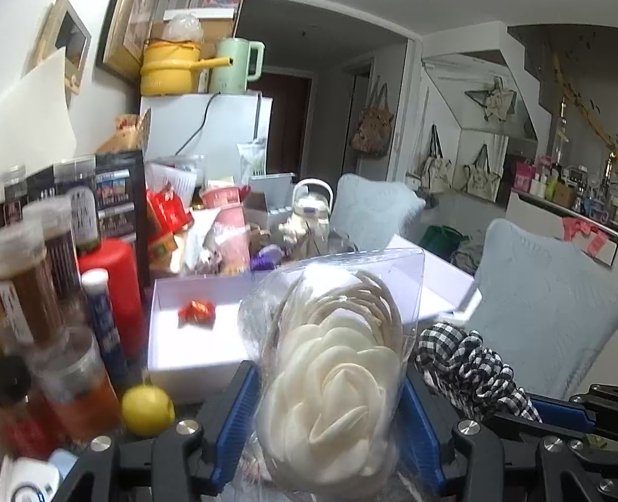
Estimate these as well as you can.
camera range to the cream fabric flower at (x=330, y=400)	8cm
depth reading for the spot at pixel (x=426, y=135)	209cm
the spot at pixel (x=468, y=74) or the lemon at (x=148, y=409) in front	the lemon at (x=148, y=409)
